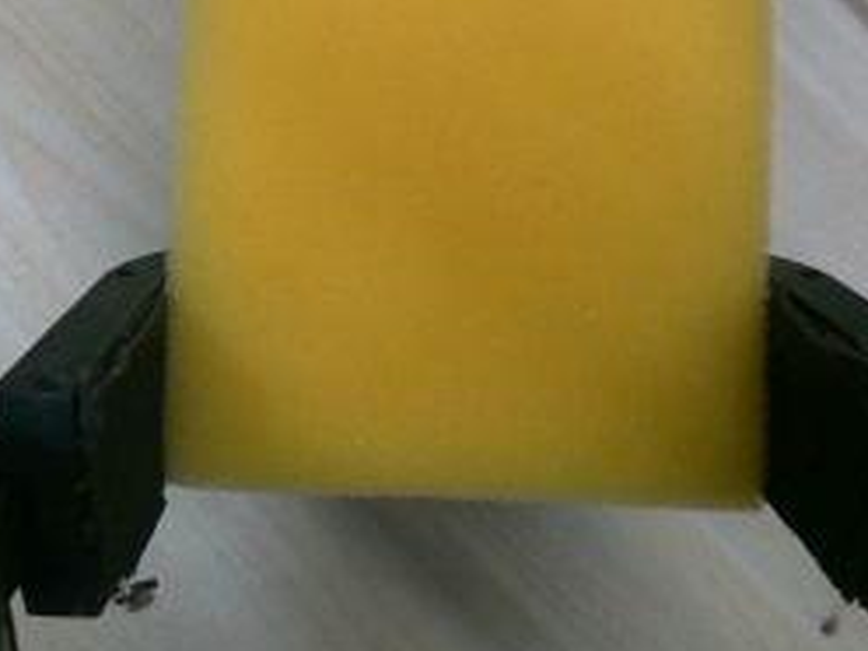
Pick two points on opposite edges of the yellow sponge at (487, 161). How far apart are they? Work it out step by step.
Actual size ≈ 6.5 cm
Edge pixels: (178, 155), (766, 167)
Apparent size = √((766 - 178)² + (167 - 155)²) = 588 px
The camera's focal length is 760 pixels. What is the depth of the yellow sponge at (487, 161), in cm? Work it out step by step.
Depth = focal length · actual size / apparent size = 760 · 6.5 / 588 = 8.4 cm
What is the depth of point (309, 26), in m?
0.082
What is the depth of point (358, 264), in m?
0.082
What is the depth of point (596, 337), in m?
0.082
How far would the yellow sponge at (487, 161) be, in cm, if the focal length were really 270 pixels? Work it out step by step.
Depth = focal length · actual size / apparent size = 270 · 6.5 / 588 = 3.0 cm
